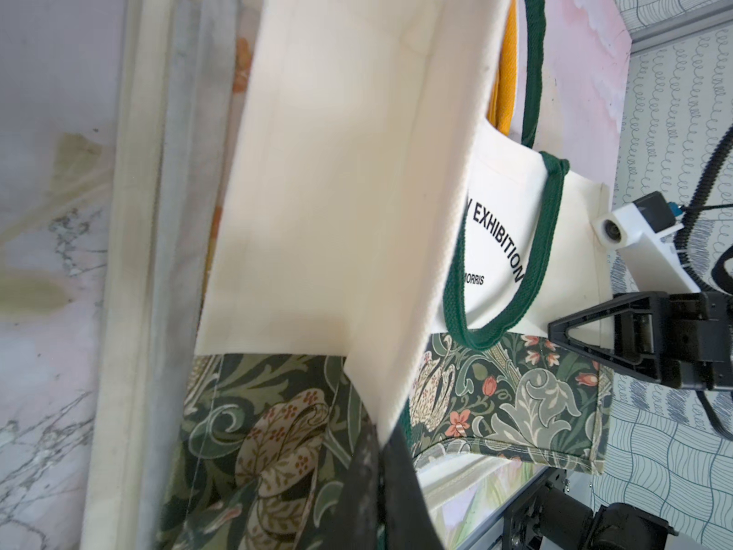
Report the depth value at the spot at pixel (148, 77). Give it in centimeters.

13.8

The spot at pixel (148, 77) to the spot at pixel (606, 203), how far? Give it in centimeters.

37.4

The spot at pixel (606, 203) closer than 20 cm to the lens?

No

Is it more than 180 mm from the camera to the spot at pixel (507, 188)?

Yes

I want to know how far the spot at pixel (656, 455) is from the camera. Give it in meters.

0.579

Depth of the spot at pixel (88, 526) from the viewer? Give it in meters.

0.145

